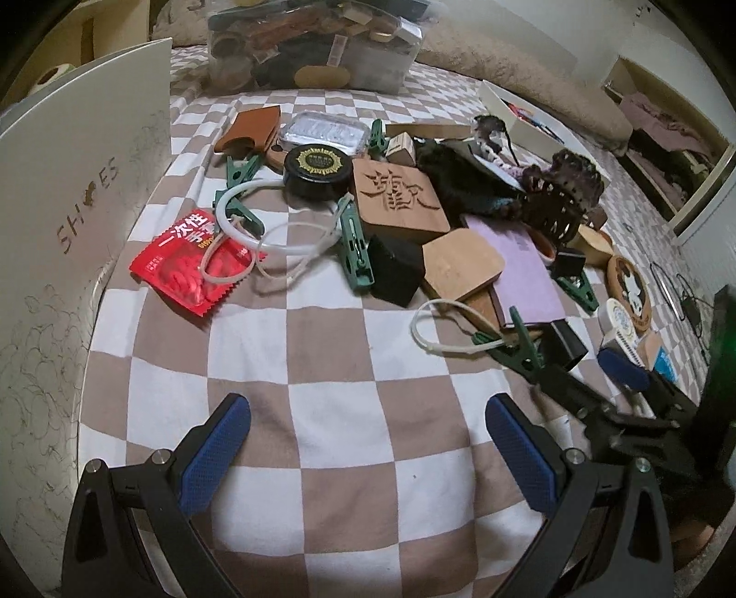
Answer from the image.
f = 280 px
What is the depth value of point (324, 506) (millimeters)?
roughly 89 mm
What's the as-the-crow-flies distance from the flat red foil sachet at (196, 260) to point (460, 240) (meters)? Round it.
roughly 0.15 m
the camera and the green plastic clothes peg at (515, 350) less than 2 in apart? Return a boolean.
false
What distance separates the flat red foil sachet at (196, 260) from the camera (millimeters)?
roughly 124 mm
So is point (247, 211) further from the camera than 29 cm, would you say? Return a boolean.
false
